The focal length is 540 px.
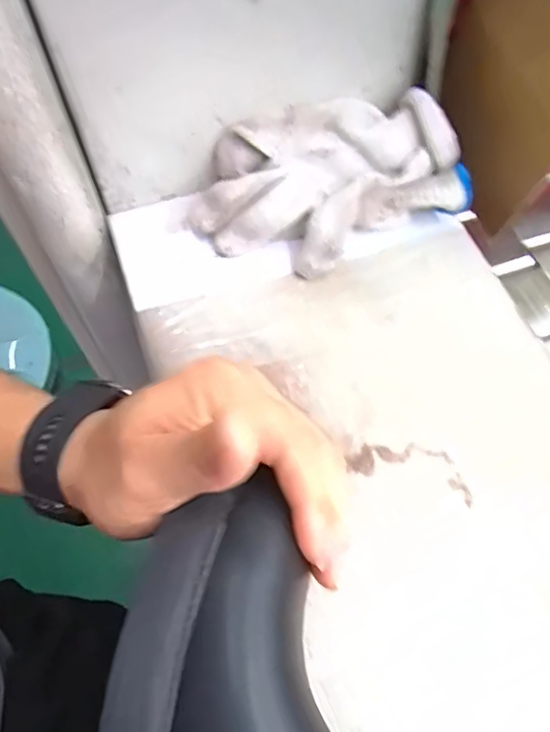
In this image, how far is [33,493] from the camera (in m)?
0.25

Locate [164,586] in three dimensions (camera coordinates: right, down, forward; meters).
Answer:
(-0.038, 0.075, 0.185)

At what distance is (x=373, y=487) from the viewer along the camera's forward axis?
1.006ft

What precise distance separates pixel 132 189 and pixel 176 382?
22.8cm

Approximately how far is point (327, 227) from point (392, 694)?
0.906 ft

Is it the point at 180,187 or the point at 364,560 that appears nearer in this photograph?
the point at 364,560

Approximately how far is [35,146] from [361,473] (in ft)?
0.88

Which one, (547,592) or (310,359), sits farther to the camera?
(310,359)

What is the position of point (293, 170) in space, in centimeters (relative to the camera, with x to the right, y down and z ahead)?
(1.3, -13.5, 37.3)

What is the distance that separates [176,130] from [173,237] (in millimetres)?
72

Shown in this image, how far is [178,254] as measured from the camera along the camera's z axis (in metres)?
0.39

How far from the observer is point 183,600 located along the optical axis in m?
0.18

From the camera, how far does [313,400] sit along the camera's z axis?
0.33 meters

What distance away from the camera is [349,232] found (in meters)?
0.37

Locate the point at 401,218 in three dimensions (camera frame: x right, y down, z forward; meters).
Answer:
(0.091, -0.106, 0.388)

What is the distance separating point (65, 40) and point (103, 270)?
16.2 cm

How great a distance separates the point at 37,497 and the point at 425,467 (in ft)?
0.67

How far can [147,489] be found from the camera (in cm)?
19.6

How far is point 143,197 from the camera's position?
0.40 meters

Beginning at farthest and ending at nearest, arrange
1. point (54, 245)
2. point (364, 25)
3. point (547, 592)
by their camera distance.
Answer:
point (54, 245) → point (364, 25) → point (547, 592)

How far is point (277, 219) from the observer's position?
369mm

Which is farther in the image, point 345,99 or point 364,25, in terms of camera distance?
point 345,99

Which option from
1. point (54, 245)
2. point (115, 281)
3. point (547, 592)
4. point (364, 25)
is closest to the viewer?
point (547, 592)
